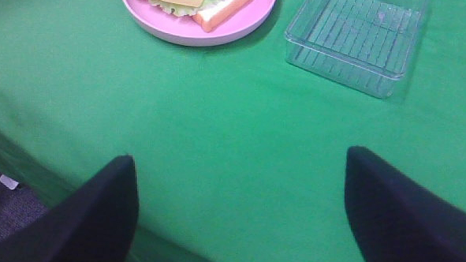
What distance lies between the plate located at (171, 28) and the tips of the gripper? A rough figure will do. About 39 cm straight-line.
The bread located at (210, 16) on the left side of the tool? yep
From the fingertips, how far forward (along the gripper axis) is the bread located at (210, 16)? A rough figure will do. It's 37 cm.
